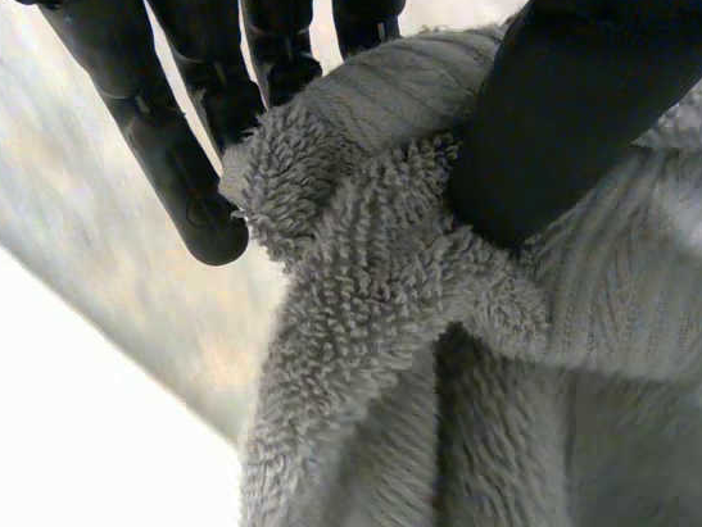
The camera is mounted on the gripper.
Input: By what amount is pixel (149, 209) deeper than pixel (25, 364), in mm?
Output: 81 mm.
Input: So how far away from us is pixel (154, 227) in this picture, in mm?
Output: 463 mm.
Input: Compute the depth of pixel (193, 416) in camera coordinates. Measure in mm.
Output: 478 mm.
Input: Estimate how far pixel (25, 364) lies from pixel (154, 227) in the physical scene. Measure in mm.
Output: 153 mm.
Input: I'd like the distance from the camera to pixel (227, 503). Measure in mm.
Output: 426 mm.
Input: Estimate how far from the lens pixel (60, 264) is. Measure in mm.
Output: 456 mm.
Input: distance from camera to pixel (243, 318), in mm?
Output: 478 mm.
